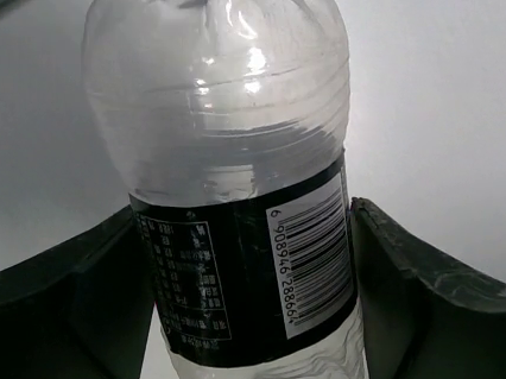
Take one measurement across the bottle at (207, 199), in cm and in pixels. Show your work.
Actual span ≈ 5.0 cm
Endpoints: (132, 203), (346, 192)
Span in pixels = sqrt((346 - 132)^2 + (203 - 192)^2) = 214 px
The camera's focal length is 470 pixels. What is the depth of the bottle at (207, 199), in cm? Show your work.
Distance from the camera = focal length * actual span / span in pixels = 470 * 5.0 / 214 = 11.0 cm
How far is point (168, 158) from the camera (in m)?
0.103
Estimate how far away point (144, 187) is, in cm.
10.6
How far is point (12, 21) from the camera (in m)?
0.181
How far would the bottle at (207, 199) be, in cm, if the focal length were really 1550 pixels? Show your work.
Distance from the camera = focal length * actual span / span in pixels = 1550 * 5.0 / 214 = 36.2 cm
